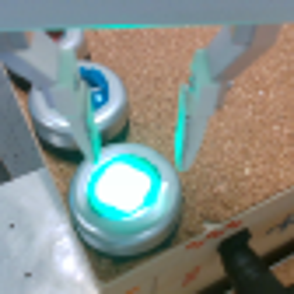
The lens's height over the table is 9.0 in.
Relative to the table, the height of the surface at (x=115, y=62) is 0.0 in.
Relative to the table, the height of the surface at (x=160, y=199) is 1.5 in.
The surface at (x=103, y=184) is 1.6 in above the table.
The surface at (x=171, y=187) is 1.4 in above the table.
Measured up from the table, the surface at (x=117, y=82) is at 1.5 in.
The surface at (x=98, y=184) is 1.6 in above the table.
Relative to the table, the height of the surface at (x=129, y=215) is 1.6 in.
